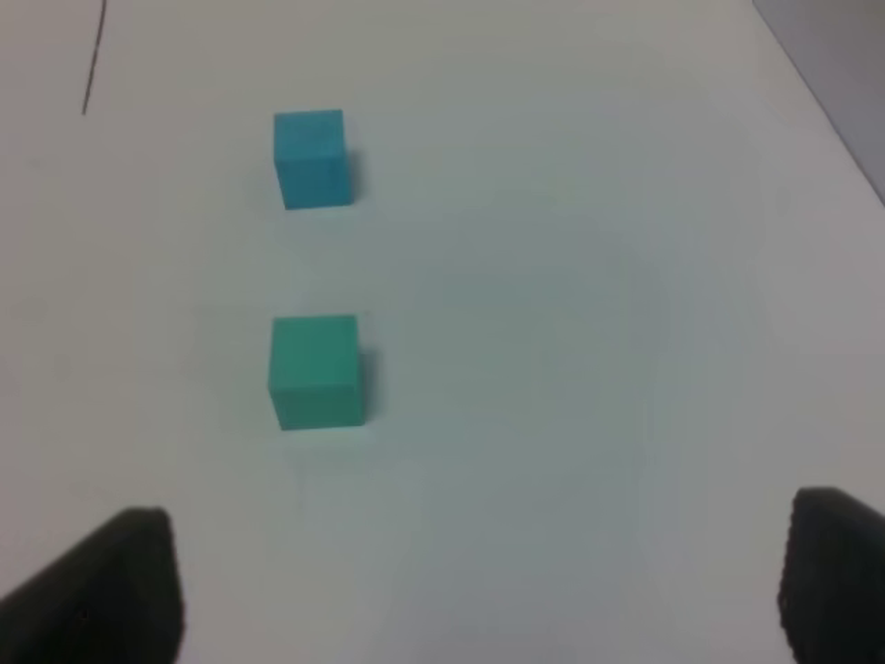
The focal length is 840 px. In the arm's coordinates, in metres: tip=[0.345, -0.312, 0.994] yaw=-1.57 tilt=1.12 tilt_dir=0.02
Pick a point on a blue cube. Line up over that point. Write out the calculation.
Blue cube: at (311, 158)
Where the gripper would land: below the image
Offset right in the image ~ -0.075 m
Offset up in the image ~ 0.330 m
Image right, in the arm's axes = (cos(yaw), sin(yaw)) = (cos(-1.57), sin(-1.57)) = (0.001, -1.000)
Image up, in the arm's axes = (-sin(yaw), cos(yaw)) = (1.000, 0.001)
Move = offset right * image right + offset up * image up = -0.075 * (0.001, -1.000) + 0.330 * (1.000, 0.001) = (0.330, 0.075) m
Goal = tip + move = (0.345, -0.312) + (0.330, 0.075) = (0.675, -0.237) m
Distance to move = sqrt(0.330**2 + 0.075**2) = 0.338 m
Lined up already (within 0.02 m)? 0.338 >= 0.02, so no
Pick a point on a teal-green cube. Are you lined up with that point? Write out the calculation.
Teal-green cube: at (315, 371)
Where the gripper would land: below the image
Offset right in the image ~ -0.061 m
Offset up in the image ~ 0.184 m
Image right, in the arm's axes = (cos(yaw), sin(yaw)) = (cos(-1.57), sin(-1.57)) = (0.001, -1.000)
Image up, in the arm's axes = (-sin(yaw), cos(yaw)) = (1.000, 0.001)
Move = offset right * image right + offset up * image up = -0.061 * (0.001, -1.000) + 0.184 * (1.000, 0.001) = (0.184, 0.061) m
Goal = tip + move = (0.345, -0.312) + (0.184, 0.061) = (0.529, -0.251) m
Distance to move = sqrt(0.184**2 + 0.061**2) = 0.194 m
Lined up (within 0.02 m)? 0.194 >= 0.02, so no
